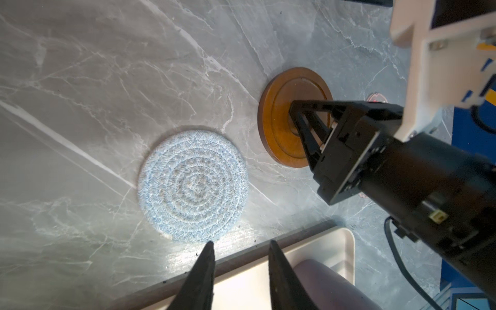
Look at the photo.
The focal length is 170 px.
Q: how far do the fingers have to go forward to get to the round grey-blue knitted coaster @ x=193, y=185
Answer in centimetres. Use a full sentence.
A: Along the tool axis, the round grey-blue knitted coaster @ x=193, y=185 sits beyond the tool tip by 7.6 centimetres.
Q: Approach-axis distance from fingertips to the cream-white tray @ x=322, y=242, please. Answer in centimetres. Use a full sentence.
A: In the gripper's forward direction, the gap from the tips to the cream-white tray @ x=322, y=242 measures 10.6 centimetres.
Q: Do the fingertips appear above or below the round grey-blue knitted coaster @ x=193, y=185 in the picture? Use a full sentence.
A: In the picture, the fingertips are below the round grey-blue knitted coaster @ x=193, y=185.
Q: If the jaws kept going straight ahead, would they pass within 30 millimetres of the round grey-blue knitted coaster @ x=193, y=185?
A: no
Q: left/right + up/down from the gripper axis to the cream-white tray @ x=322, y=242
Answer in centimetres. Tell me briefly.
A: Move 11.7 centimetres to the right and 13.2 centimetres down.
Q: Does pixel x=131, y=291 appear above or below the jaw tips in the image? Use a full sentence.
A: Pixel x=131, y=291 appears below the jaw tips in the image.
